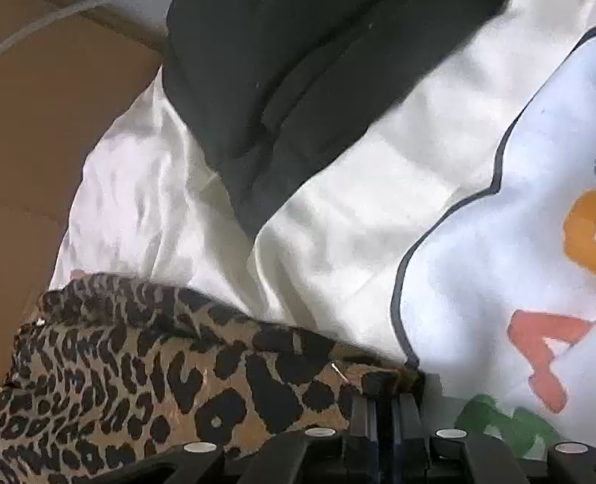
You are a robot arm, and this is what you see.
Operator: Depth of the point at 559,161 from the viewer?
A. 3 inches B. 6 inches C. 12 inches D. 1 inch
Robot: B. 6 inches
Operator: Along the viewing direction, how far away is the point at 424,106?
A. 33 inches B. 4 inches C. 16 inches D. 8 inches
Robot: D. 8 inches
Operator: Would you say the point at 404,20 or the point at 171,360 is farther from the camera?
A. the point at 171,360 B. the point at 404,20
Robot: A. the point at 171,360
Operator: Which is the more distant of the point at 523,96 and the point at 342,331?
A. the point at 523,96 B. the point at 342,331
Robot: B. the point at 342,331
